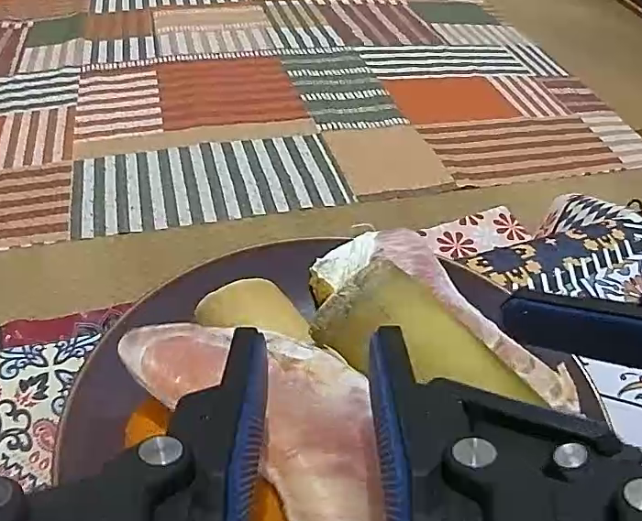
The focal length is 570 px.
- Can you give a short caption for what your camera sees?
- Gripper reaching over a plate of food-like pieces
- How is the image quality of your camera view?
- The view is evenly lit but somewhat soft and grainy.
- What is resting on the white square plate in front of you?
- The plate is dark and round; it holds pale pink and yellowish pieces.
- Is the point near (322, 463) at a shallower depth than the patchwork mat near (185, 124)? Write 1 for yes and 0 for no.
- 1
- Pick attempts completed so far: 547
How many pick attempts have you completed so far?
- 547 pick attempts
